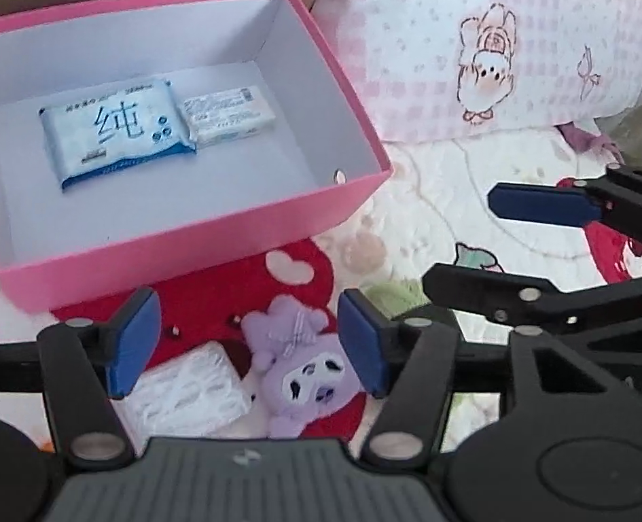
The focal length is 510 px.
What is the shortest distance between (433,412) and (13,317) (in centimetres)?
35.9

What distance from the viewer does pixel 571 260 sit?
0.556m

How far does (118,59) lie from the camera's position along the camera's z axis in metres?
0.401

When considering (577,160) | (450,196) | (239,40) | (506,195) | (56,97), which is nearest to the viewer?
(506,195)

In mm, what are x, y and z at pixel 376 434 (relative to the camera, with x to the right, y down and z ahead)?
(9, 25, 70)

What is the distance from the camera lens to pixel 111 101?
0.400 metres

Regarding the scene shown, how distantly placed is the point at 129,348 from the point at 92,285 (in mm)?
246

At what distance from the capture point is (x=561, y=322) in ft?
0.513

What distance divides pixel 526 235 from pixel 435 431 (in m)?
0.528

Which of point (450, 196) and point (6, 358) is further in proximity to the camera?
point (450, 196)

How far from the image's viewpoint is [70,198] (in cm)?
38.0

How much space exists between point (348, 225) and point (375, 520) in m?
0.425

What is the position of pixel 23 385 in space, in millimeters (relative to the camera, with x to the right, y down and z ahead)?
(-61, 29, 92)

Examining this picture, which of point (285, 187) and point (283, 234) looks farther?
point (285, 187)

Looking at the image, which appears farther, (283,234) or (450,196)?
(450,196)

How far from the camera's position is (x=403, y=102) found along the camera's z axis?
1.616ft

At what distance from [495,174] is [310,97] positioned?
0.254 metres

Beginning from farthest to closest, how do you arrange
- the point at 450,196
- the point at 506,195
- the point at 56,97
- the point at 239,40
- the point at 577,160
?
1. the point at 577,160
2. the point at 450,196
3. the point at 239,40
4. the point at 56,97
5. the point at 506,195

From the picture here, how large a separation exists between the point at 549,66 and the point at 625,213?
1.514 ft

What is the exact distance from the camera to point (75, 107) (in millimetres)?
388

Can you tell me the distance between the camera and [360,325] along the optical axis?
0.414 feet

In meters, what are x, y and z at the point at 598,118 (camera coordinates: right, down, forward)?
(0.497, -0.224, 0.770)

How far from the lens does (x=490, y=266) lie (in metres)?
0.513
